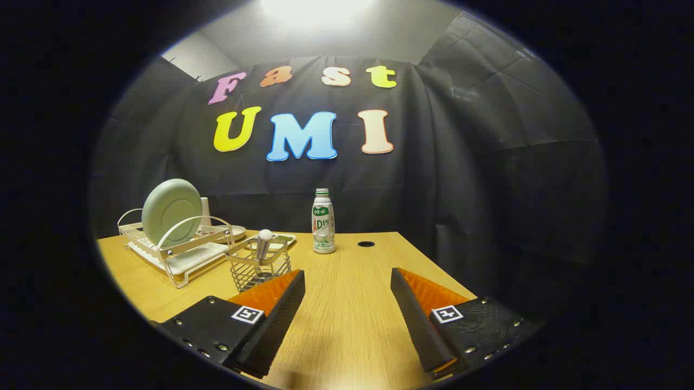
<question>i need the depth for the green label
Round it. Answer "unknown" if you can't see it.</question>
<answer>18in, roughly.</answer>
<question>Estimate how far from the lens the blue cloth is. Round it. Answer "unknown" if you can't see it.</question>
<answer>unknown</answer>
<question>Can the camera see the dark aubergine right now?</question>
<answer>No</answer>
